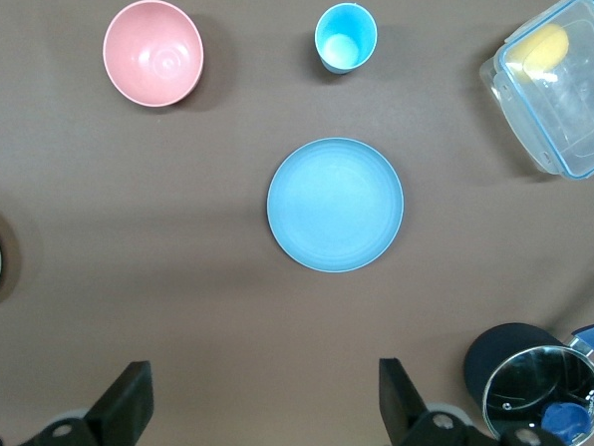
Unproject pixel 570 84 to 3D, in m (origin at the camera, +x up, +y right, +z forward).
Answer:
(0.174, 0.344, 0.485)

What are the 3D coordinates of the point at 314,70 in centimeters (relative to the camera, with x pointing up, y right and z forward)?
(22.2, 2.5, 56.2)

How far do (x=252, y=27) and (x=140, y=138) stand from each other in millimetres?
235

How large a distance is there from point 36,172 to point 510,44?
69.9 centimetres

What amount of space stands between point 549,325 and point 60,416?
32.93 inches

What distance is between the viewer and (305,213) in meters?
0.591

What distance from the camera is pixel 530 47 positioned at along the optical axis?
0.478 meters

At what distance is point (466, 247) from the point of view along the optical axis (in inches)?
23.52

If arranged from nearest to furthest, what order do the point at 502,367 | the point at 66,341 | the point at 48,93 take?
the point at 502,367, the point at 48,93, the point at 66,341

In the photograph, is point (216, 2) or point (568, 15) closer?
point (568, 15)

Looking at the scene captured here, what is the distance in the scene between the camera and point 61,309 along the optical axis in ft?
2.071

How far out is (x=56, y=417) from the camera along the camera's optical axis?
66.2 cm

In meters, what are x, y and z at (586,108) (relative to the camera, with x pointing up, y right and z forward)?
(0.145, 0.367, 0.489)

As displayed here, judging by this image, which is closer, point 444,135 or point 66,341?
point 444,135

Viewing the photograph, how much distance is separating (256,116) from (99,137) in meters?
0.245

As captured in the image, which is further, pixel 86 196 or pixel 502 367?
pixel 86 196

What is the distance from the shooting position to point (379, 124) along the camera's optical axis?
573mm

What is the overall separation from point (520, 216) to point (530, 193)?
0.121 feet

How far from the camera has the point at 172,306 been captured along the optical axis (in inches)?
24.61

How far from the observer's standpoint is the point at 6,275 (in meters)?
0.623

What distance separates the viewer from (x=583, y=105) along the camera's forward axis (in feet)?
1.603

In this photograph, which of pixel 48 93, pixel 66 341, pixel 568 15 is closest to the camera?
pixel 568 15

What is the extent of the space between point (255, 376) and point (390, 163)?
40.9 cm
